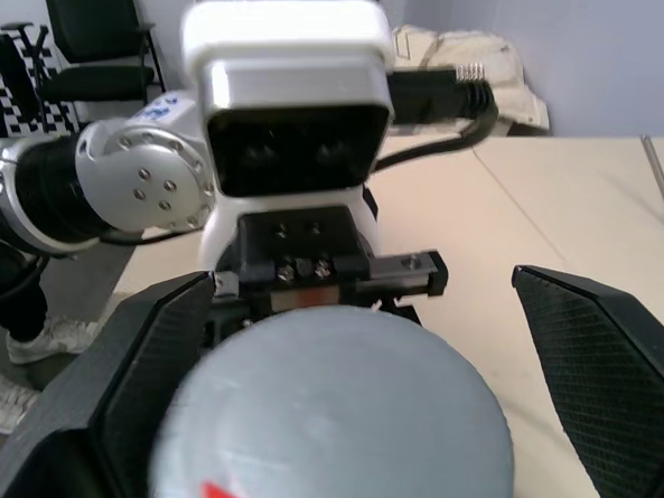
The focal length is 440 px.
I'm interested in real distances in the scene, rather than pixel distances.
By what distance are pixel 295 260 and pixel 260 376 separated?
0.060 m

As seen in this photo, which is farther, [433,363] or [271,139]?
[271,139]

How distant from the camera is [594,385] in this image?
73mm

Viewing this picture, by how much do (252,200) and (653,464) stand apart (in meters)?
0.112

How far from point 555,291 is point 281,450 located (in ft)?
0.194

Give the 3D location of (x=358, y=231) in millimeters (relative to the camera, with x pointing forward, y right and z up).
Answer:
(148, 9, 6)

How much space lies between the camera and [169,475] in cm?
6.2

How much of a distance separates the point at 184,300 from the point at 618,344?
0.070m

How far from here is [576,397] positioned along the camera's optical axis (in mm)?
77

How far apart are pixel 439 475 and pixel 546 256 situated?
0.425 m

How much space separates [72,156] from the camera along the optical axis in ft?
0.685

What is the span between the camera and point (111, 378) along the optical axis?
5.9 centimetres

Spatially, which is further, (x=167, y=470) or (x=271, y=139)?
(x=271, y=139)

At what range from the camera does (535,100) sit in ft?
3.300

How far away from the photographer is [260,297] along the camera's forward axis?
126 mm

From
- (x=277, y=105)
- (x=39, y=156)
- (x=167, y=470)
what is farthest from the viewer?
(x=39, y=156)

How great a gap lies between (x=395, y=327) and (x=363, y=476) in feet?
0.088

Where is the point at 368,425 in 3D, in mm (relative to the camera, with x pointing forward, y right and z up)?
(64, 5, -25)

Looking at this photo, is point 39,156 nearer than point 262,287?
No

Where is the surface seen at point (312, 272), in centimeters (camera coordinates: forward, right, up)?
(12.7, -0.5, -0.7)

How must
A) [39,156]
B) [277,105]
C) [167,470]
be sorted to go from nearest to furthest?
1. [167,470]
2. [277,105]
3. [39,156]

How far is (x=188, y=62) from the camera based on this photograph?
96mm

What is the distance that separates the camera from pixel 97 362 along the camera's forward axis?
6.2 centimetres
